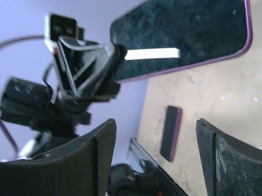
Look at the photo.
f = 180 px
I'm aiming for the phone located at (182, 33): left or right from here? right
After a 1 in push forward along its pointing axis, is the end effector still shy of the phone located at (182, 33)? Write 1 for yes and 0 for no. 1
